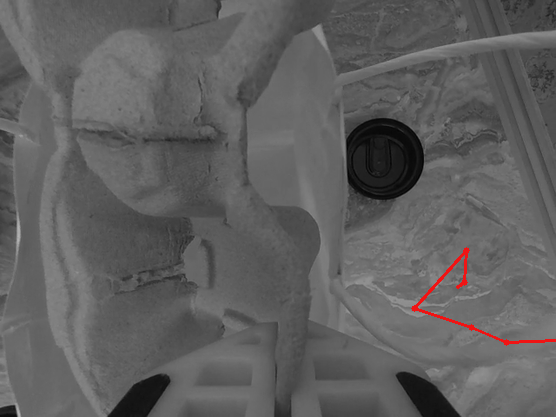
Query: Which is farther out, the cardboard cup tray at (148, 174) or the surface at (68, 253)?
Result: the surface at (68, 253)
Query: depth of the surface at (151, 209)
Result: about 7.7 cm
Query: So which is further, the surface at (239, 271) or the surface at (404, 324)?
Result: the surface at (404, 324)
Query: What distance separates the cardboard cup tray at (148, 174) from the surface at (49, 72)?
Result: about 4.8 cm
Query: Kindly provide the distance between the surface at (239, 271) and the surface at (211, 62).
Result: about 7.4 cm
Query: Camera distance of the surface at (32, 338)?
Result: about 13.3 cm
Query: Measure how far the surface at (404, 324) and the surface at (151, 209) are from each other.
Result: about 36.0 cm
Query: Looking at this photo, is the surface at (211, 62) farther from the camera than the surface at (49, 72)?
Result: no
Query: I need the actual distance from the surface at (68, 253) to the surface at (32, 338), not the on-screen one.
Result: about 5.5 cm
